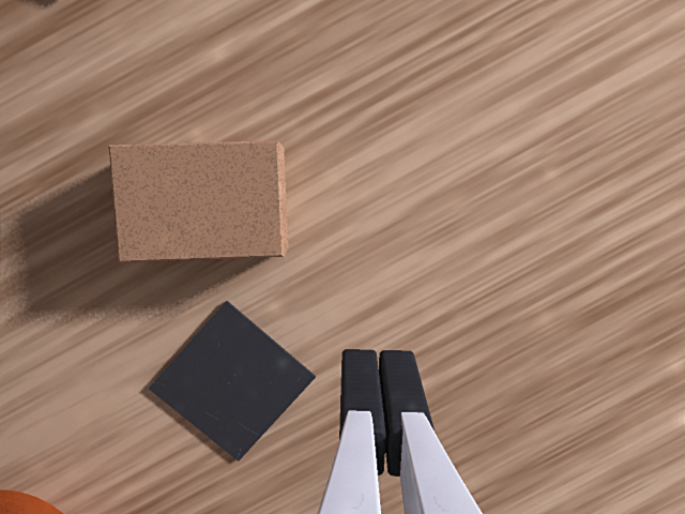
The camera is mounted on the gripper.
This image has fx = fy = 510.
Prompt: Work out which of the box at (199,200) and the tile at (232,381) is closer to the camera.
Response: box

Prompt: Where along the depth axis is the spot at pixel (544,136), counting from the camera (centimetres)? Digits only.
Response: 22.1

Prompt: What's the spatial distance between the spot at pixel (544,136) and the spot at pixel (223,413) (centimetres)? Digits only.
Response: 18.7

Prompt: What's the range from the camera to the spot at pixel (637,14) (centimetres)? Digits only.
Response: 21.7

